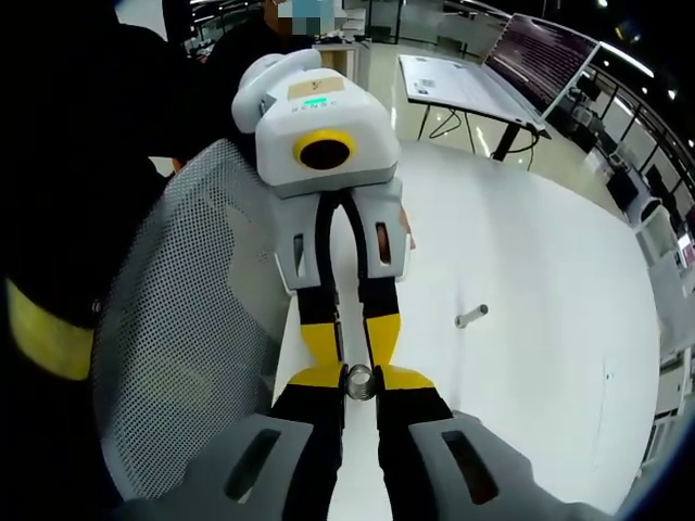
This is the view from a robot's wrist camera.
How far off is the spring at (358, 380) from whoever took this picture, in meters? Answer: 0.113 m
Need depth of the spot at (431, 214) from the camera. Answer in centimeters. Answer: 33.3 cm
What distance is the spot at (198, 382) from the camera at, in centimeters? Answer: 16.2 cm
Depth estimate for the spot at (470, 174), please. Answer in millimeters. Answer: 384 mm
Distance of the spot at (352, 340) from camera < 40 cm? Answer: yes
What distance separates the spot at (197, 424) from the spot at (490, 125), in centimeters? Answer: 314.8 cm
